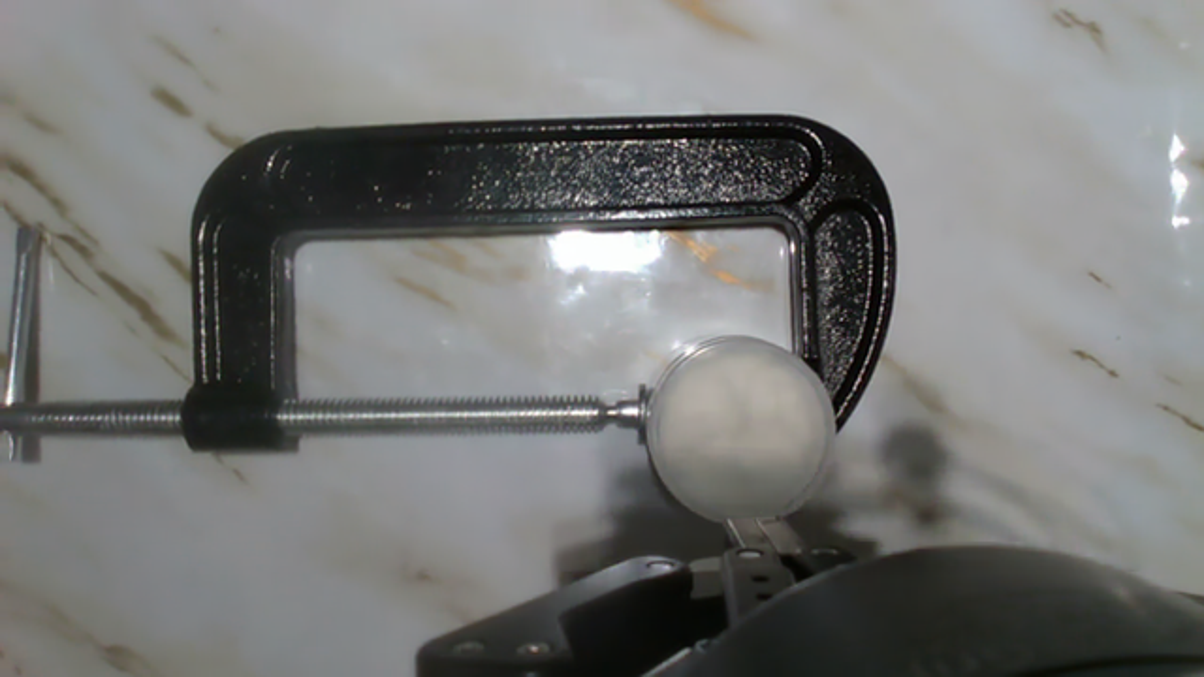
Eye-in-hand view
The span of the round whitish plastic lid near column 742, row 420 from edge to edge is 6.4 cm.
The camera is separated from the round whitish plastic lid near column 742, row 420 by 30.5 cm.
